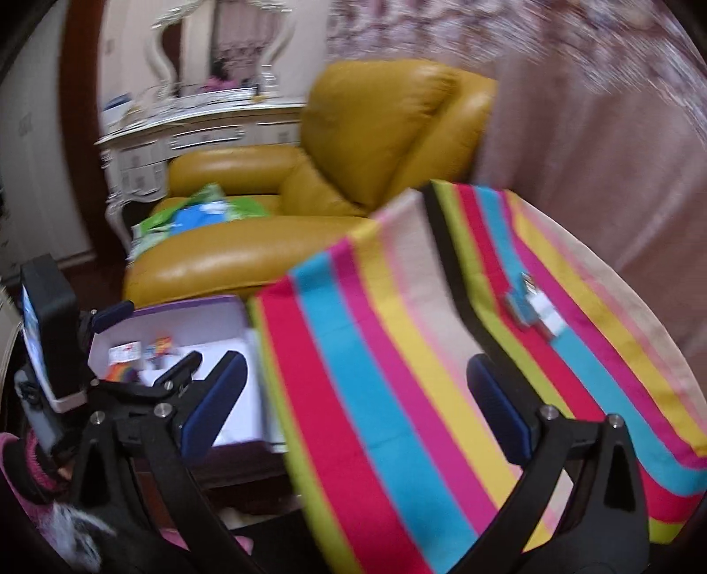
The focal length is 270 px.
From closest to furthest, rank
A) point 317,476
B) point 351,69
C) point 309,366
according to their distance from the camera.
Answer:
point 317,476
point 309,366
point 351,69

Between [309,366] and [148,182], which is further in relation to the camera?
[148,182]

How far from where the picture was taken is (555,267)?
0.467m

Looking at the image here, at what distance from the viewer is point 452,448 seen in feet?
0.873

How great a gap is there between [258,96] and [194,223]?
78.4cm

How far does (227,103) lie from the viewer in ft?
3.455

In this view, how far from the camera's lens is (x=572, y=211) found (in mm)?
429

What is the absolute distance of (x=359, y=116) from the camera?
0.554 metres

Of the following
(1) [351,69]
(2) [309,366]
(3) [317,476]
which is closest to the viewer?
(3) [317,476]

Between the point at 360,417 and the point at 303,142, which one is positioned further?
the point at 303,142

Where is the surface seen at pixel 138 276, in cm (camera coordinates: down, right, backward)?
(0.2, -37.5, -35.6)

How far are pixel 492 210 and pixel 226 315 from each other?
0.552m

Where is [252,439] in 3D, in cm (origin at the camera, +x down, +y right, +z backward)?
(18.3, -11.6, -24.4)

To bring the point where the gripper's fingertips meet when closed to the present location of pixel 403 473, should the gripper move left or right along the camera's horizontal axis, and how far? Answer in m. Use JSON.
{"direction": "right", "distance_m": 0.051}

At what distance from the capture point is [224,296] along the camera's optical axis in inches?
15.55

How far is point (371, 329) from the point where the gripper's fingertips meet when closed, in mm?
274

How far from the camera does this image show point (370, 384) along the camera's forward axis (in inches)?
13.00

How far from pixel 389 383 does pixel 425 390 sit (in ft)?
0.163

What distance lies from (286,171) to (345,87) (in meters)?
0.464

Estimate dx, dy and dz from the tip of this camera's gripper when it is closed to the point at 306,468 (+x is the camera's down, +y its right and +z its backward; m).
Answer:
(0.175, -0.055, -0.107)

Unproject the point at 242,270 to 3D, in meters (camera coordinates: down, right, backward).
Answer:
(-0.007, -0.191, -0.427)

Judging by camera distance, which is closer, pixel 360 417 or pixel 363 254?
pixel 360 417

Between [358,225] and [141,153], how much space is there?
3.801 ft

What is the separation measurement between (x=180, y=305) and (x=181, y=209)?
1.859 feet

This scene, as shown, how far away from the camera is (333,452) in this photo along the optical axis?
25.6 centimetres

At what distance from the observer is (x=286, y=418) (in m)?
0.280

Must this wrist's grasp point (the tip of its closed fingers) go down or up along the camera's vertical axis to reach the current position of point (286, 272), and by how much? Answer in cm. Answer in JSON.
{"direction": "up", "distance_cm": 4.1}
